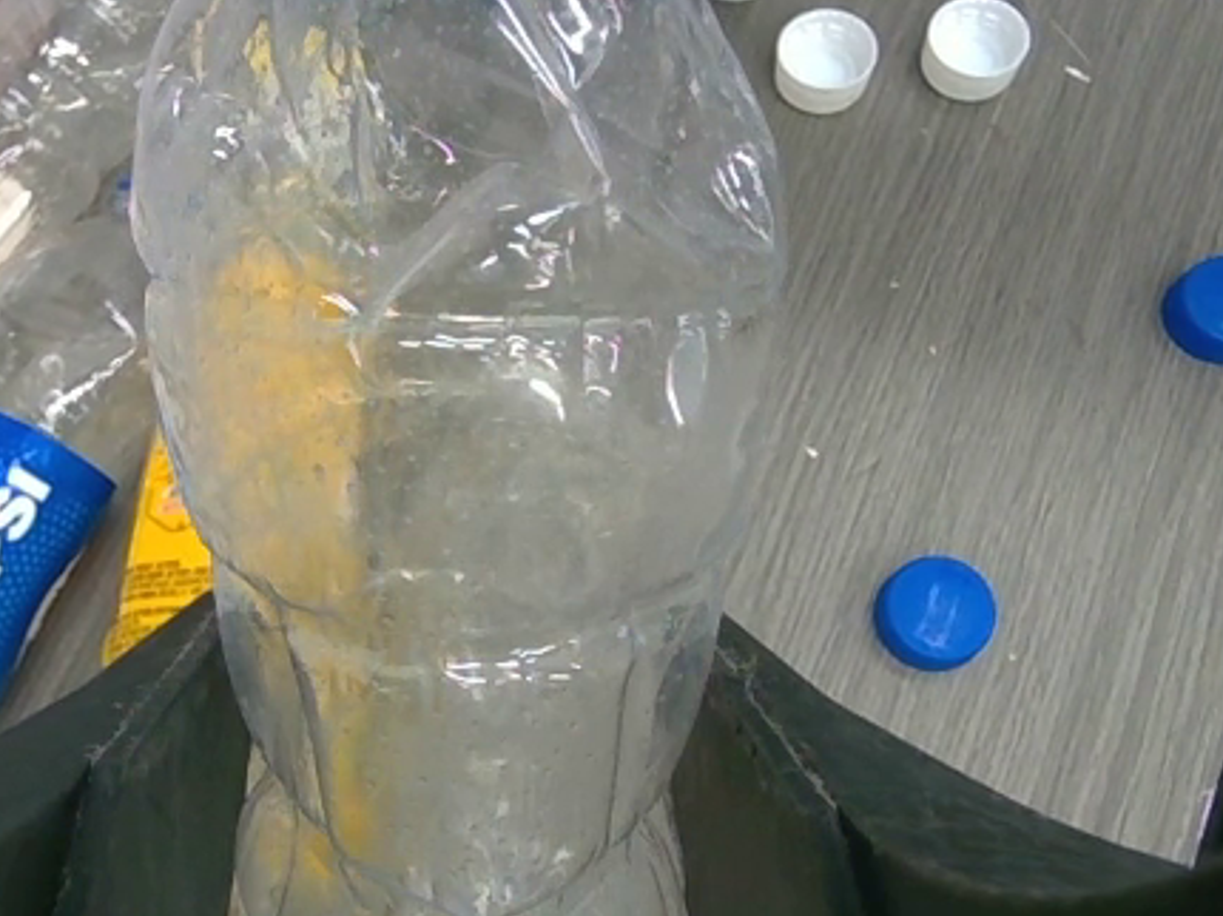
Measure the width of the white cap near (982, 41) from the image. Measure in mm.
35 mm
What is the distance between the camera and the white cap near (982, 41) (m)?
0.385 m
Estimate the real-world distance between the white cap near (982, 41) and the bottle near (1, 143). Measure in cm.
30.1 cm
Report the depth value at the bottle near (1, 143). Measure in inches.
14.0 in
